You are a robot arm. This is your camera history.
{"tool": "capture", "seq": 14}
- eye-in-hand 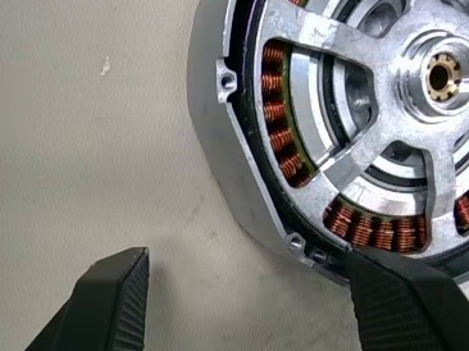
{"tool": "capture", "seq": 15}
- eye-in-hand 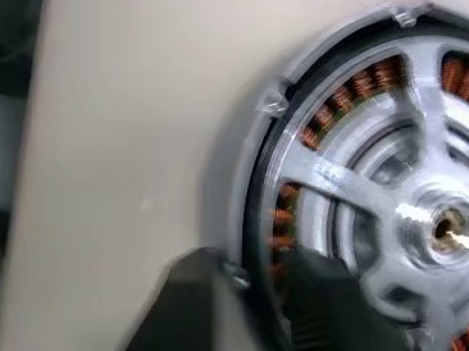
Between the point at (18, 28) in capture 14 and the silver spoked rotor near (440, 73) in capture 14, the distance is 4 in.
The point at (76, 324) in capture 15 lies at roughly 4 in from the camera.
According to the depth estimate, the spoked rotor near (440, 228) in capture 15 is 4 in from the camera.
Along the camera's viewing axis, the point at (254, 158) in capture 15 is 4 in out.
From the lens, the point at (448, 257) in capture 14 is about 5 in away.
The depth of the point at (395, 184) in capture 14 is 5 in.
